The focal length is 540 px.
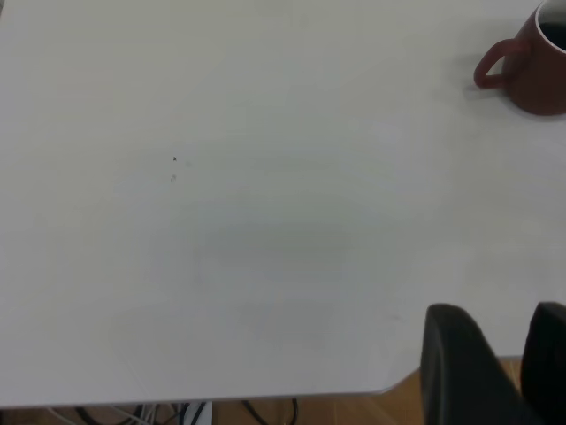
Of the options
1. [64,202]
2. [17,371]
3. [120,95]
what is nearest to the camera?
[17,371]

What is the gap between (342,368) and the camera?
0.454 m

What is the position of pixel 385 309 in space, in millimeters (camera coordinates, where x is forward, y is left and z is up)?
(474, -84, -79)

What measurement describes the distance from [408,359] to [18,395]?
326mm

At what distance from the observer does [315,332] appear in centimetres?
46.8

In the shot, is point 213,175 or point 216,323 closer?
point 216,323

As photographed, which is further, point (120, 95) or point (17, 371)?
point (120, 95)

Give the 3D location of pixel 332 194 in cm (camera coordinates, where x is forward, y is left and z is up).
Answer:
(52.6, -4.3, 2.4)

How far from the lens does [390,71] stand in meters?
0.590

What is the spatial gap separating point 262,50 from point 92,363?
37.1 centimetres

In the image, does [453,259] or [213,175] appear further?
[213,175]

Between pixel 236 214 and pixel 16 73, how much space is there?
0.311 m

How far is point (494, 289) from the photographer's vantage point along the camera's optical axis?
1.568 ft

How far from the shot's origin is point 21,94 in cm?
59.5

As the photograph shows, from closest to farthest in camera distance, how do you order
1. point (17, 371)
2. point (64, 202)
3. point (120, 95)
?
point (17, 371), point (64, 202), point (120, 95)

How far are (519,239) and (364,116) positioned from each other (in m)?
0.194

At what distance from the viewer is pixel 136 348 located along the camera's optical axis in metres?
0.468

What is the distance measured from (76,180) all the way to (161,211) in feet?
0.313

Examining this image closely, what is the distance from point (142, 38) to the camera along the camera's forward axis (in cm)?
62.3

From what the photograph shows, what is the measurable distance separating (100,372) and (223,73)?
33.1cm

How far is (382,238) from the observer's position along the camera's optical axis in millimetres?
503

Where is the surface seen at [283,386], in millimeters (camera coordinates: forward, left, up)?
(450, 5, -139)

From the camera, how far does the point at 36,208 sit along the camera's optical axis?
53.2cm
